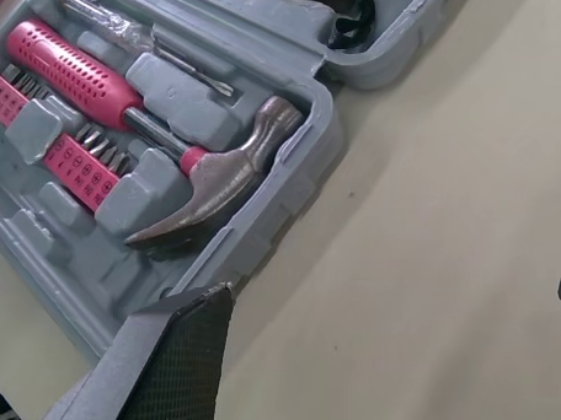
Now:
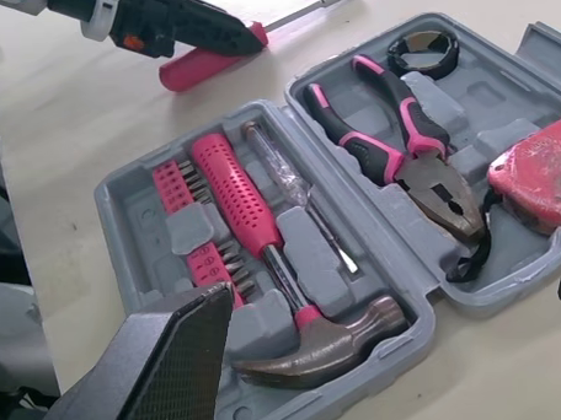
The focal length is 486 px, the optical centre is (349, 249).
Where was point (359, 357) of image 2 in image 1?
[263, 174]
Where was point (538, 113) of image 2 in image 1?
out of view
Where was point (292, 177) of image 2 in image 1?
[126, 25]
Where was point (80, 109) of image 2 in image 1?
out of view
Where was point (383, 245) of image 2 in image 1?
[249, 46]
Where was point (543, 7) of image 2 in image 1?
out of view
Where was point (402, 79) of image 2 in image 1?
out of view
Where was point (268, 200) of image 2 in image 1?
[114, 65]
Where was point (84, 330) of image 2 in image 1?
out of view
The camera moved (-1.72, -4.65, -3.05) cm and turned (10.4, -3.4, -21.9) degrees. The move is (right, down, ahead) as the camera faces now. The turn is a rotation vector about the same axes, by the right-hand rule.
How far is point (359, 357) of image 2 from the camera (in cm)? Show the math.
Match in image 1: (263, 174)
Lens distortion: small
With the camera's turn undone = (263, 174) rotated by (-10.4, 3.4, 21.9) degrees = (310, 240)
Parallax in y = 240 - 357 = -117 px
Pixels from centre = 240 - 249 = -9 px
Depth = (focal length * move down - pixels from centre * move ahead) / parallax = (486 * (-4.65) - (-9) * (-3.05)) / (-117) = (-2259.9 - 27.45) / (-117) = -2287.35 / (-117) = 19.6 cm
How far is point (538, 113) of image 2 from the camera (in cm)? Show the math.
Match in image 1: out of view, so can't triangulate
Depth by eye ~ 25.8 cm
